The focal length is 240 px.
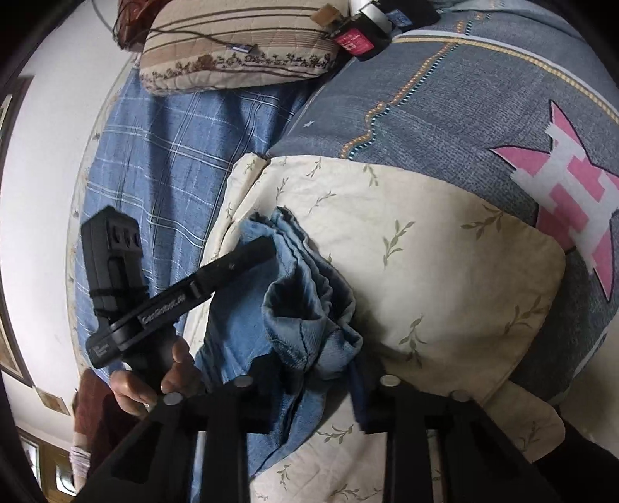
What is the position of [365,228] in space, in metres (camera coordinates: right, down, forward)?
(0.028, -0.025, 0.129)

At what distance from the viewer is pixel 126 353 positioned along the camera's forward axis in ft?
0.397

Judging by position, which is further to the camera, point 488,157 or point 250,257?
point 250,257

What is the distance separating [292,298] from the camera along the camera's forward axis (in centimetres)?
12.9

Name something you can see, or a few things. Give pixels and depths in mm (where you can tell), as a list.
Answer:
- pink star (573,182)
- blue-grey bedcover (464,97): 96 mm
- striped pillow (240,47)
- blue denim pants (294,310): 124 mm

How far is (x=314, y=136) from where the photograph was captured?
0.202 meters

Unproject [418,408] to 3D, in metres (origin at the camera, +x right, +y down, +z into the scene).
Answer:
(0.034, 0.044, 0.063)

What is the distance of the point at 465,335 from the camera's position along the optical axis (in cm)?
8.2

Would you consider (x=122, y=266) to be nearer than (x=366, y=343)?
No

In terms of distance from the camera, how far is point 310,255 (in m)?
0.151

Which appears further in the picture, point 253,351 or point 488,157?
point 253,351

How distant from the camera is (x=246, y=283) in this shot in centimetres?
18.7

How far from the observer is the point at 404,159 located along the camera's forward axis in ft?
0.391

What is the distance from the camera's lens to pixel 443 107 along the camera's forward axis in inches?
4.21

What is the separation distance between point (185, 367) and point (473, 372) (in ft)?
0.648

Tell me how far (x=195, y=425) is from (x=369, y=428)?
0.059 m

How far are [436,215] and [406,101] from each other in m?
0.102

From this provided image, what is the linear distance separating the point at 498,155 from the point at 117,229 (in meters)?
0.261
